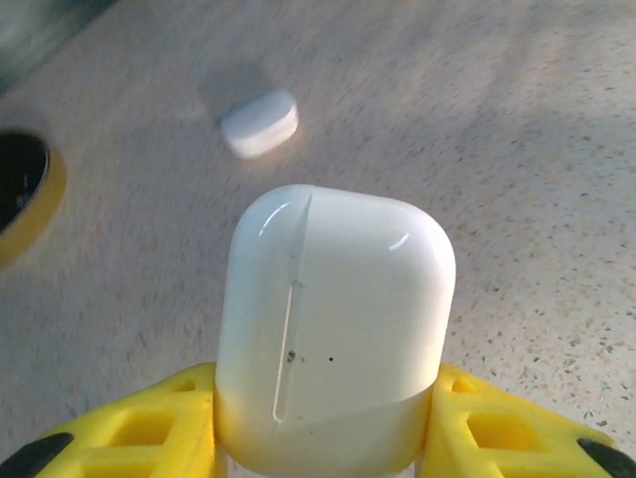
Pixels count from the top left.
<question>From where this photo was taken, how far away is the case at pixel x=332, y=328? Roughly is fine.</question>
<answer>It's 7 centimetres away.</answer>
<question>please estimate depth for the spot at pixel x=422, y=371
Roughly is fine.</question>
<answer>I'd say 7 centimetres.</answer>
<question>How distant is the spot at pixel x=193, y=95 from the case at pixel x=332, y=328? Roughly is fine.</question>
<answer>Roughly 36 centimetres.</answer>
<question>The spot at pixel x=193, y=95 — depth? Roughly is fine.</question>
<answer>That's 38 centimetres.</answer>
